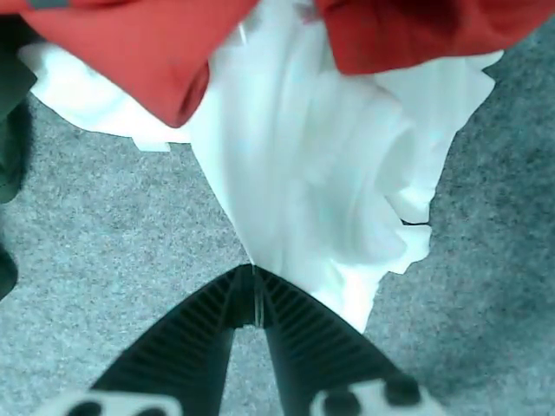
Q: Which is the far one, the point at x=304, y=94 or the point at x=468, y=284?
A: the point at x=468, y=284
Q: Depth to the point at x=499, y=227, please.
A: approx. 20.2 centimetres
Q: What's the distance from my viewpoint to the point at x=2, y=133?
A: approx. 16.2 centimetres
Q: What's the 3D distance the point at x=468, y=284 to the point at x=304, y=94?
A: approx. 17.0 centimetres
